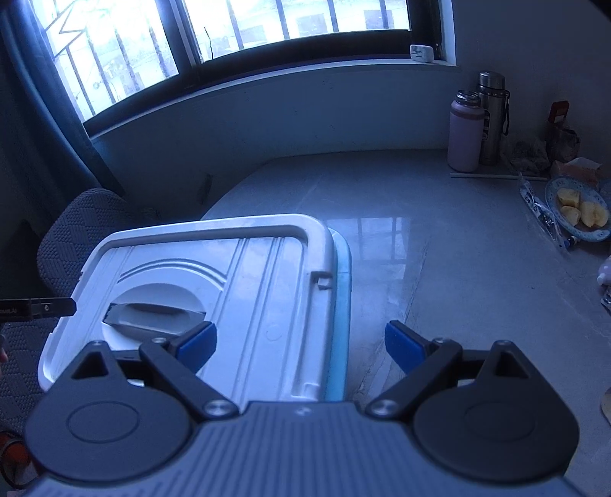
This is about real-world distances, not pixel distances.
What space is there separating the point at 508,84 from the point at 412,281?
579 mm

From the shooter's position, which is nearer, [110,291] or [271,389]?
[271,389]

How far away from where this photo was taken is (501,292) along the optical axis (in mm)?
360

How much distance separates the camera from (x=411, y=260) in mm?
439

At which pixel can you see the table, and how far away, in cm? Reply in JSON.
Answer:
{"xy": [458, 268], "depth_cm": 40.9}

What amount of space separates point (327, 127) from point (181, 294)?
610mm

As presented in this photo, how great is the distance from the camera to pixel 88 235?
672 millimetres

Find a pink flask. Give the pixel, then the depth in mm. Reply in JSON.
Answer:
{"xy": [464, 134], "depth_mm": 519}

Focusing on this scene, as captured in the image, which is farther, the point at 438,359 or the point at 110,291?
the point at 110,291

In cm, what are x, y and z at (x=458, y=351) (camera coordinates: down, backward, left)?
(3.1, -8.0, -5.0)

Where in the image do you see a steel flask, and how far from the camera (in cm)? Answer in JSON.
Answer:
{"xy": [492, 119], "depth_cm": 50.3}

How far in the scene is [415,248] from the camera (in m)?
0.456

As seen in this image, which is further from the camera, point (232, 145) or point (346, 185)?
point (232, 145)

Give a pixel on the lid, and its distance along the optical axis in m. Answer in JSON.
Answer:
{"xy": [248, 287], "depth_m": 0.222}

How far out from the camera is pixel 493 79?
0.444 m

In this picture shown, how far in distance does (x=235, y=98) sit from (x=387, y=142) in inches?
16.52

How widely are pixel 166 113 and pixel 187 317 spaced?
29.42 inches

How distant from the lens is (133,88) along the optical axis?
0.774 m

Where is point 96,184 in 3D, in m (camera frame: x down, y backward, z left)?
(-0.261, -0.777, 0.742)

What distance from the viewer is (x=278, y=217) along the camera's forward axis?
0.259 meters

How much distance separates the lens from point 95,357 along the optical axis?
0.227ft
